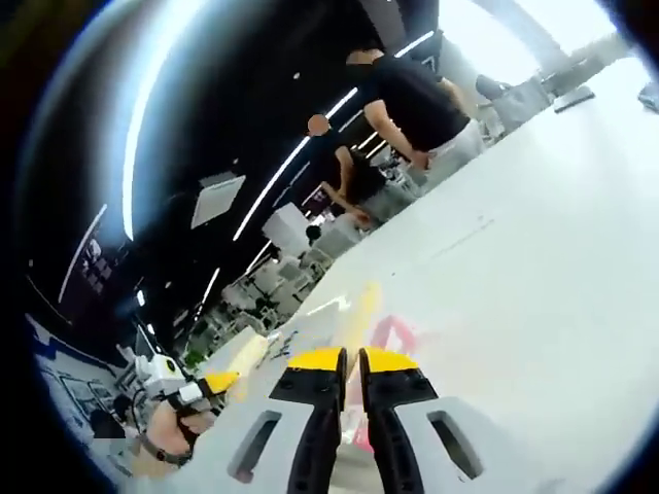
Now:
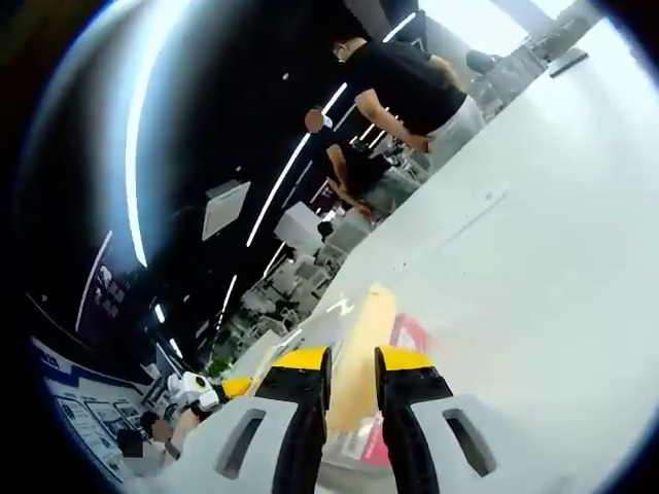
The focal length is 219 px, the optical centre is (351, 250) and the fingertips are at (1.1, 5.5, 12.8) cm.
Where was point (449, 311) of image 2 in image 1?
[437, 318]
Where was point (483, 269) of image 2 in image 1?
[471, 282]
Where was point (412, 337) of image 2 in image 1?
[400, 339]
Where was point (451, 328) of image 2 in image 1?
[438, 334]
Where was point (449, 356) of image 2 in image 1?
[436, 359]
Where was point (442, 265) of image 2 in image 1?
[432, 275]
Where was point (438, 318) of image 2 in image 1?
[425, 324]
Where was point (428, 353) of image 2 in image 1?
[414, 355]
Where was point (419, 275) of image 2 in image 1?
[409, 283]
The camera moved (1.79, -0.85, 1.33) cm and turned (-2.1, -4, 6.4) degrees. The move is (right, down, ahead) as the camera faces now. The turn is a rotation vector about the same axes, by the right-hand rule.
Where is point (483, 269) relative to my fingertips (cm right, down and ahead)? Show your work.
Same point in image 1: (471, 282)
Lens distortion: too large to triangulate
Estimated depth ≈ 21.5 cm
Right of the camera ≈ 14.9 cm
Down from the camera ≈ 2.1 cm
Offset = (right, down, depth) - fingertips = (14.9, 2.1, 21.5) - (1.1, 5.5, 12.8) = (13.8, -3.4, 8.7) cm
Is that point where the fingertips would close? no
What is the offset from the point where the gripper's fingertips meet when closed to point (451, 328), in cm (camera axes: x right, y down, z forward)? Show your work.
Same point in image 1: (438, 334)
Lens distortion: too large to triangulate
Estimated depth ≈ 19.4 cm
Right of the camera ≈ 10.0 cm
Down from the camera ≈ 7.9 cm
Offset = (right, down, depth) - fingertips = (10.0, 7.9, 19.4) - (1.1, 5.5, 12.8) = (8.9, 2.4, 6.6) cm
Is that point where the fingertips would close? no
